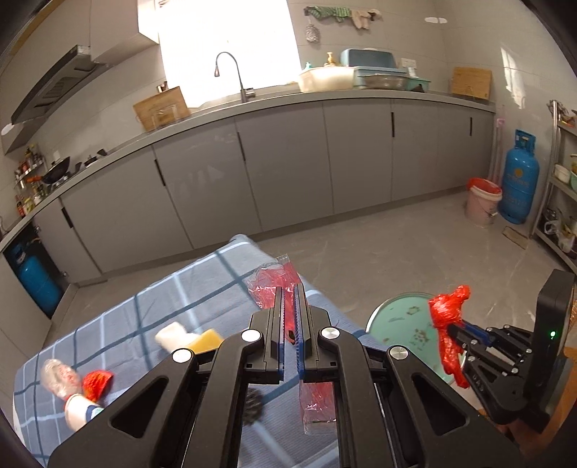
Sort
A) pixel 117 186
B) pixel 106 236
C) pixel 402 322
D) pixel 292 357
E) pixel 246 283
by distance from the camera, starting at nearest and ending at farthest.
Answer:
1. pixel 292 357
2. pixel 246 283
3. pixel 402 322
4. pixel 117 186
5. pixel 106 236

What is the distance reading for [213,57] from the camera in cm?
110.5

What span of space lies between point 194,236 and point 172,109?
855mm

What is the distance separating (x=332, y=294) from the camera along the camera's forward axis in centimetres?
94.6

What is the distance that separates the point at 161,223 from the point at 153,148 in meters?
0.429

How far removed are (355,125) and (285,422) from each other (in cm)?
120.2

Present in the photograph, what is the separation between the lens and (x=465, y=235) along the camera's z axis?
1043 mm

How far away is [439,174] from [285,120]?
3.778ft

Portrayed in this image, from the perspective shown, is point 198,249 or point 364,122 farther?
point 198,249

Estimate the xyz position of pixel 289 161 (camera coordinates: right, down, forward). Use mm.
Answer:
(19, -376, 1080)

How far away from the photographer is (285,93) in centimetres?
129.3

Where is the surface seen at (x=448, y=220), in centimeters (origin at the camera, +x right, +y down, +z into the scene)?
(107.8, -10.8, 119.0)

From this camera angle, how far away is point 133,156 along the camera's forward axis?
0.884m

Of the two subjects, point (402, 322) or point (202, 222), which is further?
point (202, 222)

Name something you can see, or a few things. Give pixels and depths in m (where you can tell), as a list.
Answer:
- basin [400,317]: 0.445 m
- clear red plastic wrapper [268,282]
- blue checked table [201,288]: 0.387 m

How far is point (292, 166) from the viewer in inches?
43.12

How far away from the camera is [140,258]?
1.211m

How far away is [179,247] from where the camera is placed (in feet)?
4.040
